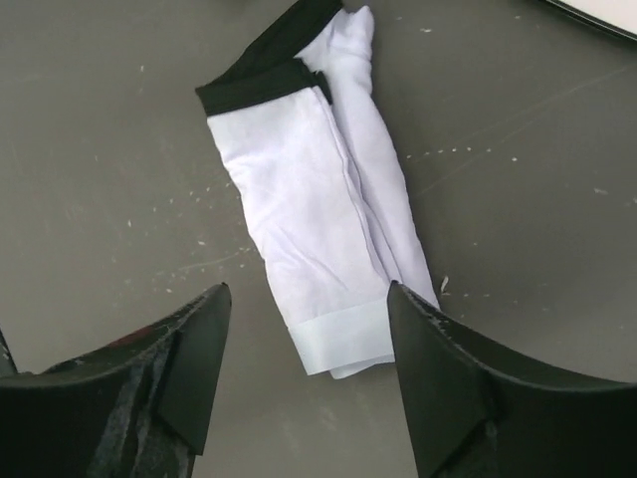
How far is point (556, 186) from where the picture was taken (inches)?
9.2 in

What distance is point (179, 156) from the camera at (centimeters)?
27.3 cm

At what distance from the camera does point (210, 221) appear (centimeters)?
26.9 cm

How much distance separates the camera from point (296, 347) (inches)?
10.2 in

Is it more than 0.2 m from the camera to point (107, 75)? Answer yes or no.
yes

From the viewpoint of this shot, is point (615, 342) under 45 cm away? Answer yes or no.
yes

